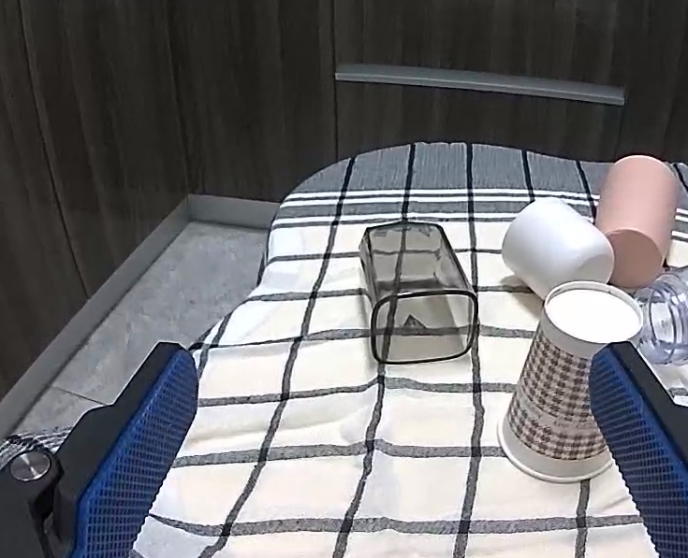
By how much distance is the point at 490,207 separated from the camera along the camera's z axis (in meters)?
0.53

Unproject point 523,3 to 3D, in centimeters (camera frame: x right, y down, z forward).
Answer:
(33.2, -50.9, 94.6)

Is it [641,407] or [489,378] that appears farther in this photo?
[489,378]

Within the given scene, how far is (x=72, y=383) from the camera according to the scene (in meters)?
1.01

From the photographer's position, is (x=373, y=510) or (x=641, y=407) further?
(x=373, y=510)

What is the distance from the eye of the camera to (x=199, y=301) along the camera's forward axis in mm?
1220

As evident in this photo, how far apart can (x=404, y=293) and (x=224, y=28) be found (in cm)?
99.3

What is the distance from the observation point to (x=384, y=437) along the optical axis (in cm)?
32.3

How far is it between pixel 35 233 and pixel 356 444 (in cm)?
78.9

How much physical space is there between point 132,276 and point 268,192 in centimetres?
37.5

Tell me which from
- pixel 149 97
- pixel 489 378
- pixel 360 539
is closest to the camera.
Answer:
pixel 360 539

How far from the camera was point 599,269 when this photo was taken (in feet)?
1.25

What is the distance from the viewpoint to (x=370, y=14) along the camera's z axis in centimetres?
103.5

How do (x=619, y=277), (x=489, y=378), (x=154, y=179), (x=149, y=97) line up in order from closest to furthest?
(x=489, y=378), (x=619, y=277), (x=149, y=97), (x=154, y=179)

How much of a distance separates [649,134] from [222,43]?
3.023 feet

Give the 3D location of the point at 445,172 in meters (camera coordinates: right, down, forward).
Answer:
(0.107, -0.113, 0.599)

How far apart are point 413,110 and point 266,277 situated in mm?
783

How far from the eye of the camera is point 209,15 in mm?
1114

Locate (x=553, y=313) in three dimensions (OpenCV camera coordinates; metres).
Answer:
(0.101, 0.019, 0.267)

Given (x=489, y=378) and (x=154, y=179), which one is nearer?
(x=489, y=378)

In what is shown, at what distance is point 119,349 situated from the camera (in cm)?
109.6

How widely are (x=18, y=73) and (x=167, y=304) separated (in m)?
0.60

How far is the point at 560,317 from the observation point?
10.37 inches
